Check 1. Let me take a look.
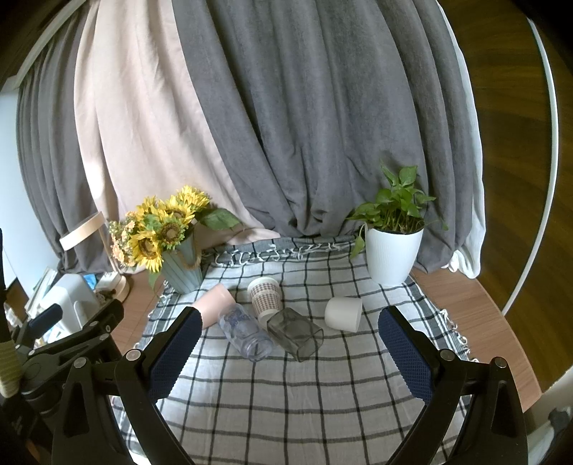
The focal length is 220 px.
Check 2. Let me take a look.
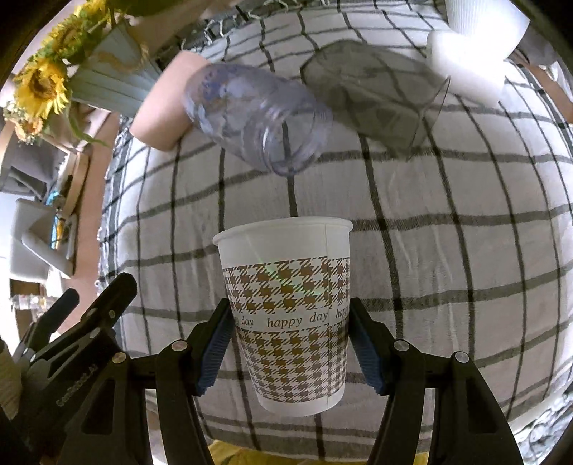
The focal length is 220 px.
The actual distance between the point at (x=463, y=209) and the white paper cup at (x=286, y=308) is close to 13.8 cm.
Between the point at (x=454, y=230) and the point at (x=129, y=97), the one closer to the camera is the point at (x=454, y=230).
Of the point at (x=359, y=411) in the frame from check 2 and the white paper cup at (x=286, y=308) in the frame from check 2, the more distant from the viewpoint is the point at (x=359, y=411) in the frame from check 2.
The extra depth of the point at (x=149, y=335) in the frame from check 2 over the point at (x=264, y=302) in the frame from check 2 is 10.6 cm.
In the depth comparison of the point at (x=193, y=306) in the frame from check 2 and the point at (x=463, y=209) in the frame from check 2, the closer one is the point at (x=463, y=209) in the frame from check 2.
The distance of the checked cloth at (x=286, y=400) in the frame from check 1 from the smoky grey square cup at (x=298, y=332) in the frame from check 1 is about 12.4 cm.
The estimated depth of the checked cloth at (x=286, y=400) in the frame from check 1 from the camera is 29.9 cm.
